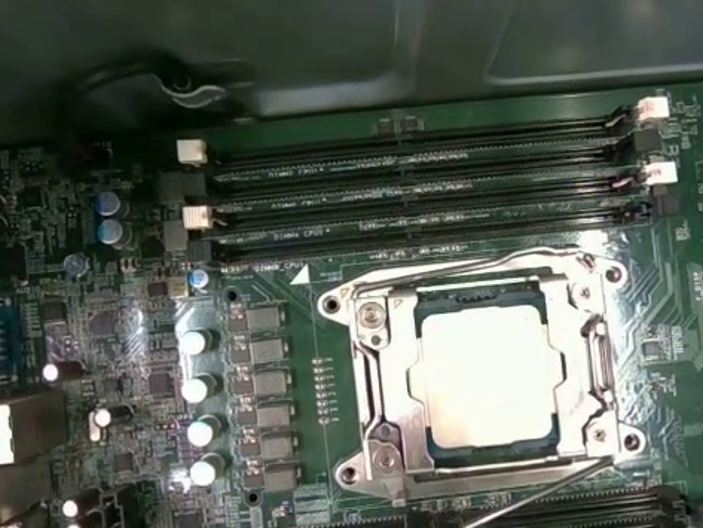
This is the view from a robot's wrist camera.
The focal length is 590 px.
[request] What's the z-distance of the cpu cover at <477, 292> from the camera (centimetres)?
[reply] 18.6 centimetres, roughly.
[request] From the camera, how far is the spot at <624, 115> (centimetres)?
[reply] Around 18.2 centimetres.
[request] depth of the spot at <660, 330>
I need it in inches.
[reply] It's roughly 7.4 inches from the lens.
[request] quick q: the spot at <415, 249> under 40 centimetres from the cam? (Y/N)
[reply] Y
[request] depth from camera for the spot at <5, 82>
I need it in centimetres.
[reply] 16.5 centimetres or so.
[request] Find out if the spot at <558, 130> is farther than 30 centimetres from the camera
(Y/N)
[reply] N
